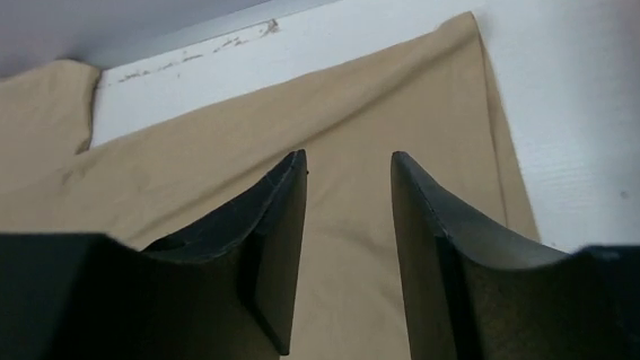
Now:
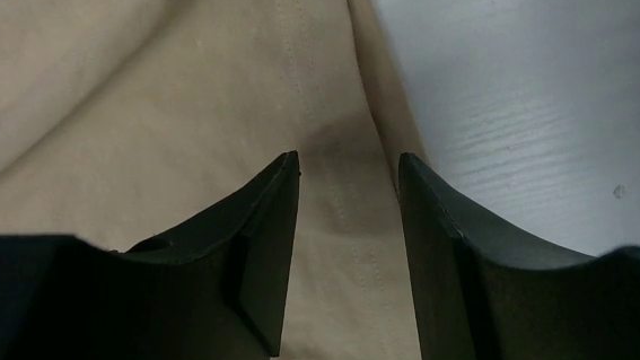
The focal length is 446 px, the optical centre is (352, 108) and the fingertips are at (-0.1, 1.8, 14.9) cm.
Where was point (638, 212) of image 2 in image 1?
[635, 212]
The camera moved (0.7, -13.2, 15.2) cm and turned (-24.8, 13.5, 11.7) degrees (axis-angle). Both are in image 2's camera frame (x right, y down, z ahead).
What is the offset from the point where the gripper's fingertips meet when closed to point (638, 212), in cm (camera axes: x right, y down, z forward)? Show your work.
In image 1: (635, 212)
Lens distortion: small
Corrected for the turn = (635, 212) rotated by (24.8, -13.5, -11.7) degrees = (502, -29)
Parallax in y = -29 − 212 = -241 px
Pixels from centre = -29 − 108 = -137 px
Depth = (focal length × move down − pixels from centre × move ahead) ÷ parallax = (446 × (-13.2) − (-137) × 15.2) ÷ (-241) = (-5887.2 − (-2082.4)) ÷ (-241) = -3804.8 ÷ (-241) = 15.8 cm
Right of the camera ≈ 10.3 cm
Down from the camera ≈ 3.7 cm
Offset = (right, down, depth) − fingertips = (10.3, 3.7, 15.8) − (-0.1, 1.8, 14.9) = (10.4, 1.9, 0.9) cm
Between the fingers? no
